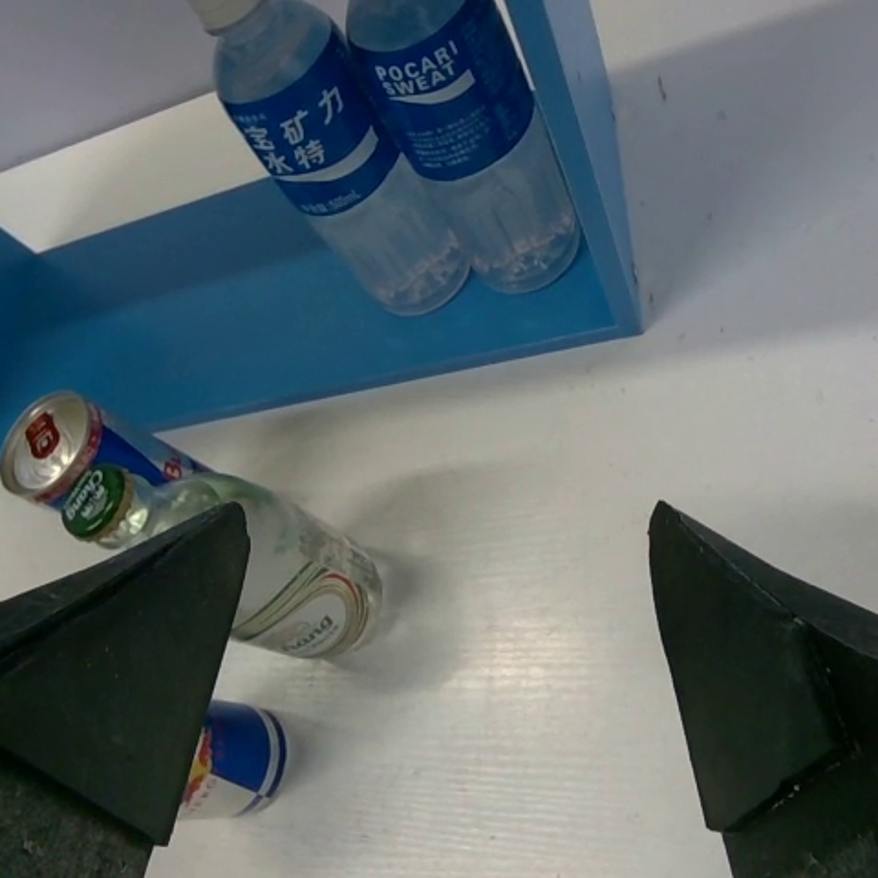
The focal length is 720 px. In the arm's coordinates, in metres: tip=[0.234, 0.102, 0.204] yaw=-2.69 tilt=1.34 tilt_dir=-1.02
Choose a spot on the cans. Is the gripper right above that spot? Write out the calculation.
Cans: pixel (63, 449)
Going straight down, the gripper lands at: (630, 658)
Gap right in the image ≈ -0.216 m
Gap up in the image ≈ 0.080 m
Image right, in the arm's axes = (cos(yaw), sin(yaw)) = (cos(-2.69), sin(-2.69)) = (-0.900, -0.436)
Image up, in the arm's axes = (-sin(yaw), cos(yaw)) = (0.436, -0.900)
Move = gap right × image right + gap up × image up = -0.216 × (-0.900, -0.436) + 0.080 × (0.436, -0.900) = (0.229, 0.022) m
New position = tip + move = (0.234, 0.102) + (0.229, 0.022) = (0.463, 0.124) m
Length of the move = √(0.229² + 0.022²) = 0.230 m
Lined up (within 0.02 m)? 0.230 ≥ 0.02, so no
